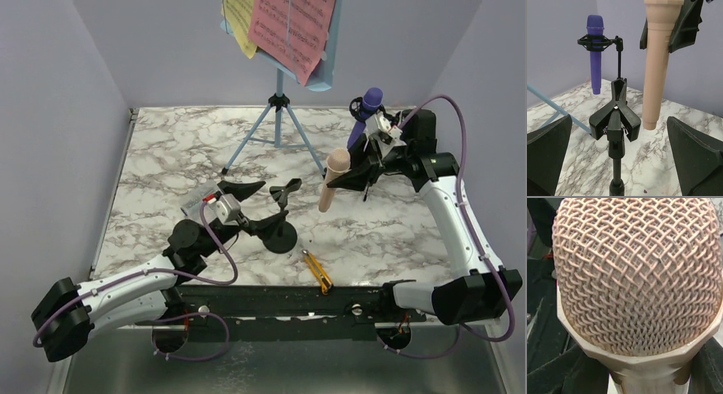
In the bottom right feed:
Between the spot at pixel (617, 355) and the beige mic at (638, 273), the distance is 25 mm.
From the spot at pixel (532, 311) to the spot at pixel (666, 377) it is 525 mm.
The image puts the spot at pixel (618, 365) at a depth of 85 mm.
The distance from the camera to the beige mic at (638, 273) is 66 mm.
The spot at pixel (652, 338) lies at a distance from the spot at pixel (638, 263) of about 20 mm.
The spot at pixel (618, 365) and the spot at pixel (599, 336) are 12 mm apart.
From the lens, the spot at pixel (638, 263) is about 65 mm away.
